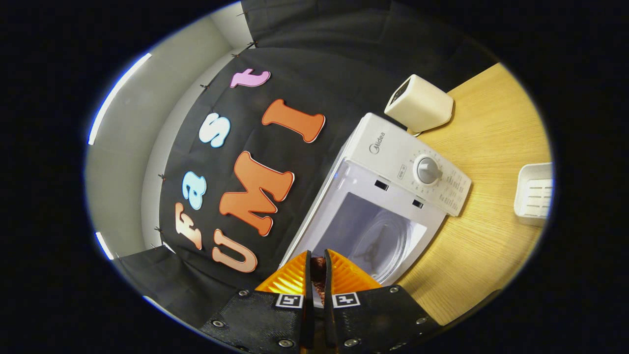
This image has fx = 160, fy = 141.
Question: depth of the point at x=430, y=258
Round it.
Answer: 21 cm or so.

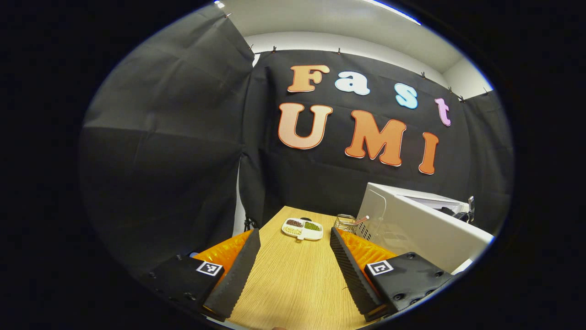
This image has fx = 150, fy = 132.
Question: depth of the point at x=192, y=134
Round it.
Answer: 54 cm or so.

